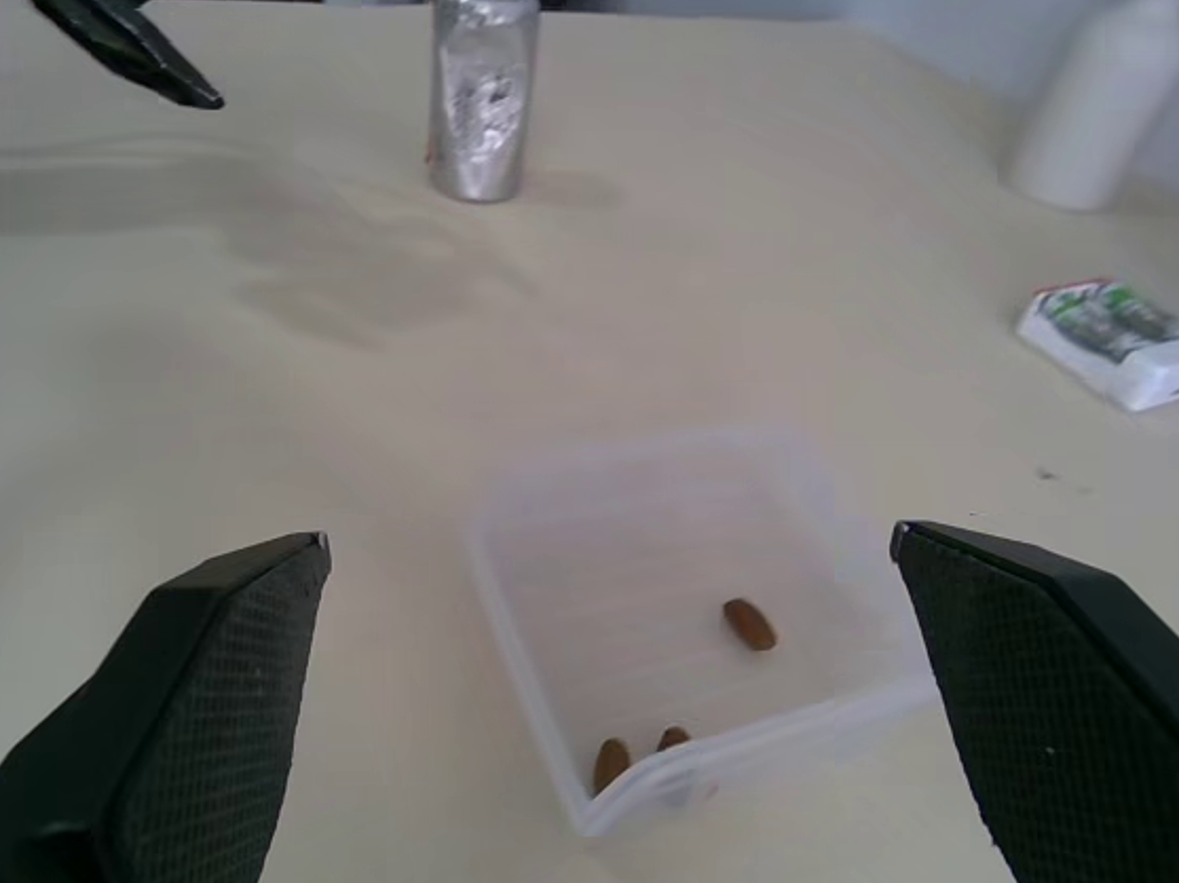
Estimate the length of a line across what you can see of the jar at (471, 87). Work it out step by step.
Real size ≈ 5.2 cm
Edges: (431, 86), (531, 89)
Apparent size = √((531 − 431)² + (89 − 86)²) = 100 px
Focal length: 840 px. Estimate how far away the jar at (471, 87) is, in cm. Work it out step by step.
Distance from the camera = focal length × real size ÷ apparent size = 840 × 5.2 ÷ 100 = 43.7 cm
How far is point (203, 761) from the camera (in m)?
0.066
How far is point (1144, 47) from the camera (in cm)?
54.4
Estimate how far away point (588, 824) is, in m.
0.217
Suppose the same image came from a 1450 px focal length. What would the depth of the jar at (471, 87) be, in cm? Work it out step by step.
Distance from the camera = focal length × real size ÷ apparent size = 1450 × 5.2 ÷ 100 = 75.4 cm
